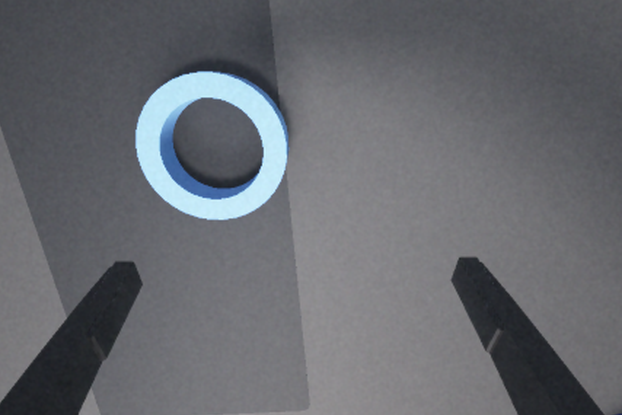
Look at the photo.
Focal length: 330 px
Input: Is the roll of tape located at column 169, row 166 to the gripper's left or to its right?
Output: left
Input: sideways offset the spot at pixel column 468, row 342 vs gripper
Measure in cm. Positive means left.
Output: -16.0
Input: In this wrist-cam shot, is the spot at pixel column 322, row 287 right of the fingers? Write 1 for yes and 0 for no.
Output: 1
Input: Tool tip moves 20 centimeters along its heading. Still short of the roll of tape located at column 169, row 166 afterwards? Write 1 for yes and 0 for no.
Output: 0
